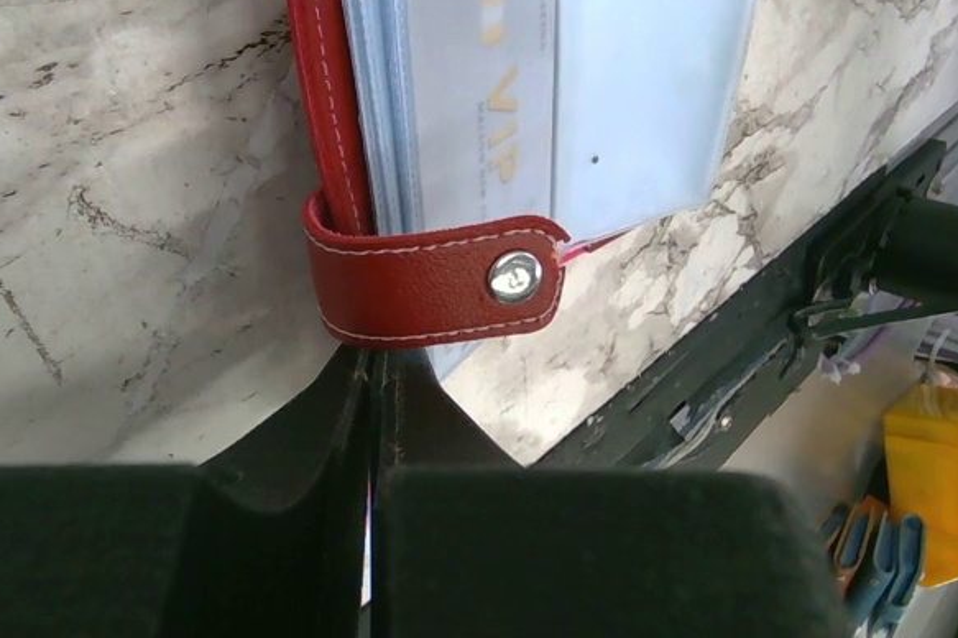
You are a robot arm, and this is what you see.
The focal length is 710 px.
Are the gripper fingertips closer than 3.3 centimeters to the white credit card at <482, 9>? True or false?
false
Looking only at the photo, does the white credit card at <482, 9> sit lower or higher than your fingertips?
higher
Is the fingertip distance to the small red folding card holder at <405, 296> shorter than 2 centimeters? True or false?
false
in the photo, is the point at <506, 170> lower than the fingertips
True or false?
false
